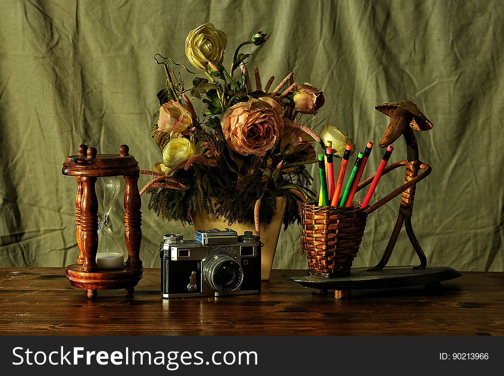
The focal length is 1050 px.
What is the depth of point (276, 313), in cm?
150.0
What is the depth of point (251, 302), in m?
1.555
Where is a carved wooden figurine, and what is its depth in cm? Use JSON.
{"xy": [393, 132], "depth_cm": 158.6}
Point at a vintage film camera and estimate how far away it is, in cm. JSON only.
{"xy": [211, 264], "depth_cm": 155.1}
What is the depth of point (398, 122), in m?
1.590
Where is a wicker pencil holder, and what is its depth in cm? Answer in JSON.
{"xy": [331, 238], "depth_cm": 154.6}
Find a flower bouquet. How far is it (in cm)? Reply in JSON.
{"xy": [232, 138], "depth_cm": 160.3}
